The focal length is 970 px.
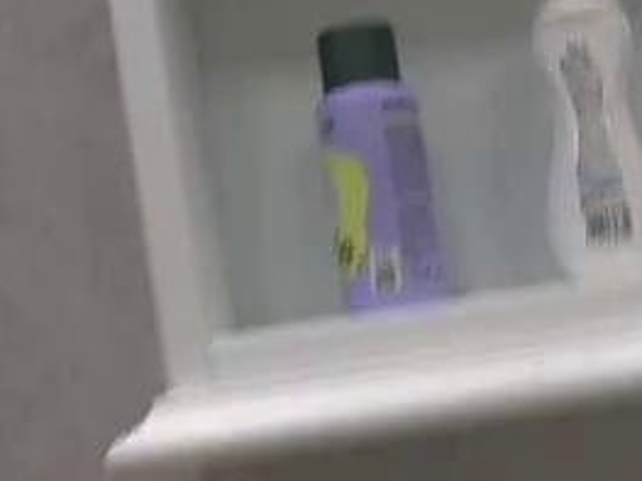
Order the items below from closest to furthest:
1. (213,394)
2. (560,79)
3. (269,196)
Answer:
(213,394)
(560,79)
(269,196)

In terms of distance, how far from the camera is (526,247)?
1.526 feet

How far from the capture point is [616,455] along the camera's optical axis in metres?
0.457

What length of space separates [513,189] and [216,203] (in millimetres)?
143

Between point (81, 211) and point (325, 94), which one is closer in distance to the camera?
point (325, 94)

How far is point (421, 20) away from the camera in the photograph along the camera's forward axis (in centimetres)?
47.5

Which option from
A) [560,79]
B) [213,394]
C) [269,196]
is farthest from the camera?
[269,196]

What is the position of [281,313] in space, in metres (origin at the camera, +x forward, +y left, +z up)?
(0.468, 0.018, -0.036)

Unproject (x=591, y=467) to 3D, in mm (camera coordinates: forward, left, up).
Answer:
(458, -134, -113)

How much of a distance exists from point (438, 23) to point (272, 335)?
0.620 ft

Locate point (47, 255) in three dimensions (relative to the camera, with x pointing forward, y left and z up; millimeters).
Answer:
(484, 131, -8)

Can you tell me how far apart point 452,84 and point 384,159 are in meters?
0.096

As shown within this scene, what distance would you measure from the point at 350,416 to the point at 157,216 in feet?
0.351

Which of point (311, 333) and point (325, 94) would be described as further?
point (325, 94)

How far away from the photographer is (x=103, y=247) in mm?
482

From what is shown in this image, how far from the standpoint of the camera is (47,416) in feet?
1.576

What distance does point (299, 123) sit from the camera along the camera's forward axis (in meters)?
0.476

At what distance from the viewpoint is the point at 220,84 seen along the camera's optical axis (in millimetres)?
478

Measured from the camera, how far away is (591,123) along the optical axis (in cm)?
39.2

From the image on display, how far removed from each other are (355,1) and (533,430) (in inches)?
8.96

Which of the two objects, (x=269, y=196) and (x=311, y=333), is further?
(x=269, y=196)

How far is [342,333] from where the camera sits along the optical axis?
372 mm

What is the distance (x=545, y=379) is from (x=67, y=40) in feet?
0.950
